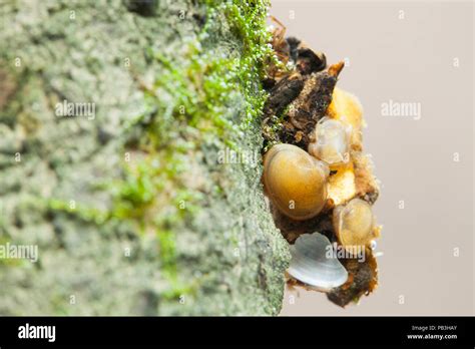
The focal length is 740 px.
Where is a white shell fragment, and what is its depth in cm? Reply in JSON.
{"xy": [316, 263], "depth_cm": 4.6}
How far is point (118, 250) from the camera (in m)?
0.03
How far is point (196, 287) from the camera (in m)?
0.04
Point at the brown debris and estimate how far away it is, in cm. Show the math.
Location: (299, 128)
Endpoints: (279, 22), (355, 301)
Size in the image = sqrt((355 - 279)^2 + (301 - 22)^2) = 289 px
Actual size: about 1.8 cm
Depth = focal length * actual size / size in the image = 740 * 1.8 / 289 = 4.6 cm
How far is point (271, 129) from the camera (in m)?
0.04
